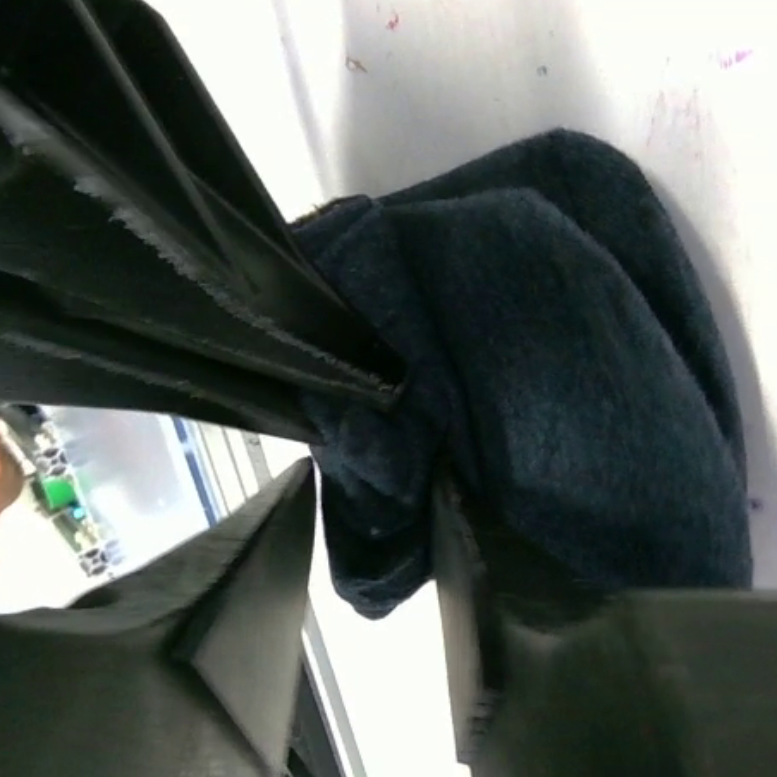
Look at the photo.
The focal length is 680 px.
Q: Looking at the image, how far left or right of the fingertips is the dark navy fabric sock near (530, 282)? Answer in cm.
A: Right 2.6 centimetres
